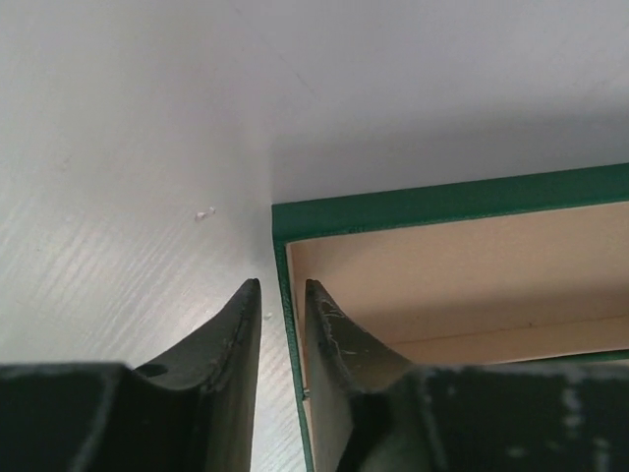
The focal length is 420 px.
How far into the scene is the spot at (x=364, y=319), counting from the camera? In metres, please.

Roughly 0.167 metres.

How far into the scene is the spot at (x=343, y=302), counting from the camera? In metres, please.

Roughly 0.162 metres.

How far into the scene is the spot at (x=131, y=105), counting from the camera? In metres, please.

Roughly 0.128 metres.

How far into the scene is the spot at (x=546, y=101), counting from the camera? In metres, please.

Roughly 0.140 metres.

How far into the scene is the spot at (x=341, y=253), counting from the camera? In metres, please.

Roughly 0.152 metres.

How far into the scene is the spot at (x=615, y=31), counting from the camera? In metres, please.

Roughly 0.132 metres.

